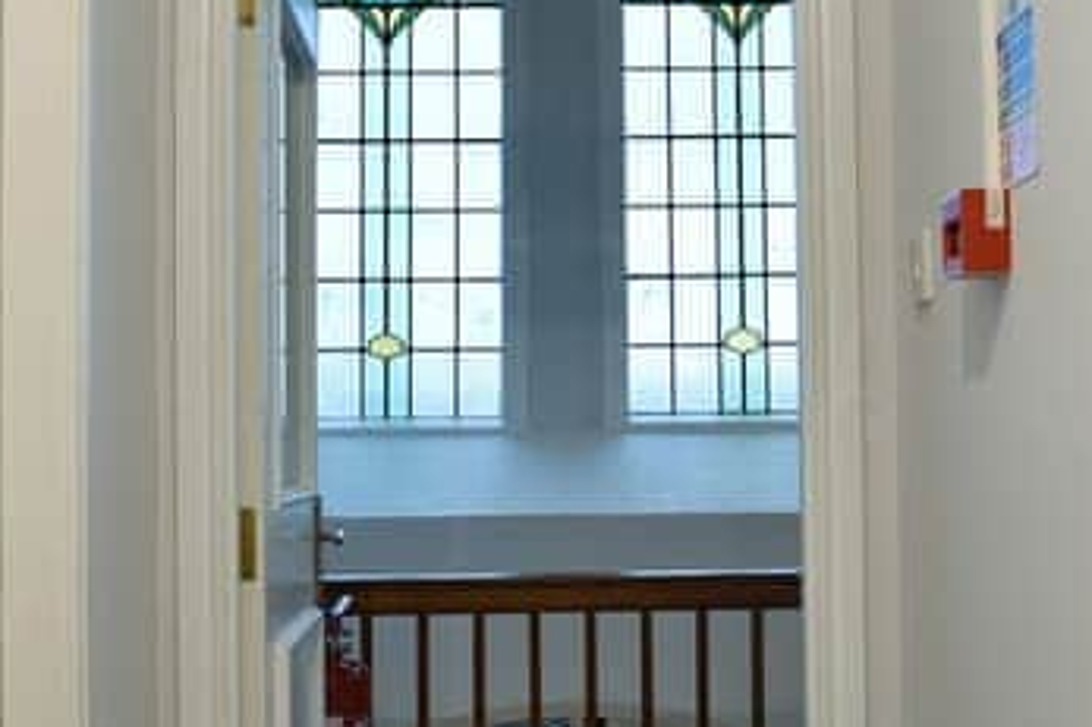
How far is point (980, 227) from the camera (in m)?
1.81
